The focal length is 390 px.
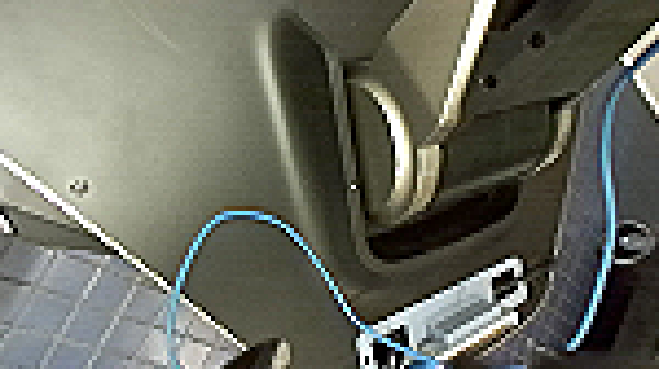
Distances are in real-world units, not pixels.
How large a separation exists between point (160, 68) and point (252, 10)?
0.083 meters

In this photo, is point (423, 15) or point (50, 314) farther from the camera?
point (50, 314)

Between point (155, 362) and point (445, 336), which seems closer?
point (445, 336)

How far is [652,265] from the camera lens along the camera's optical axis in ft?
3.326

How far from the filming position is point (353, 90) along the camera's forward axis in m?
0.287

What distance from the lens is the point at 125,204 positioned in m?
0.257

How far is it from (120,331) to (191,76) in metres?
0.434

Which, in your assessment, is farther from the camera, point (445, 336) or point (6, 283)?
point (6, 283)

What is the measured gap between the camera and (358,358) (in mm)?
335

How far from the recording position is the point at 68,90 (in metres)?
0.246

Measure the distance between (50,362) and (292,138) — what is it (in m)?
0.477

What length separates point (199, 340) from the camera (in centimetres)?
59.7

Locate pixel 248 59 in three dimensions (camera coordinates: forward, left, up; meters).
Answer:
(0.300, 0.061, 0.094)

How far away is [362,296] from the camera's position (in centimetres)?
33.7

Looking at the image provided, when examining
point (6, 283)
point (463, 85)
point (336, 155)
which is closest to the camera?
point (463, 85)

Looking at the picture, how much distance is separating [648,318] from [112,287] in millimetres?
1190

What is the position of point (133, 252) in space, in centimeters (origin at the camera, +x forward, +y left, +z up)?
(25.7, 12.9, -4.5)

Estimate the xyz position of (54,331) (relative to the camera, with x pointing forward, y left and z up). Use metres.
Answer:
(0.506, 0.362, -0.194)

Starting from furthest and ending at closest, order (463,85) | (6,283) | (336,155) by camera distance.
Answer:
1. (6,283)
2. (336,155)
3. (463,85)

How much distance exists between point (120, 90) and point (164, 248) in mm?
108

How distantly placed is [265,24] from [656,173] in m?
1.511

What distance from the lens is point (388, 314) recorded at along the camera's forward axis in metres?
0.352

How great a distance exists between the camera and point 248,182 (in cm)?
29.6
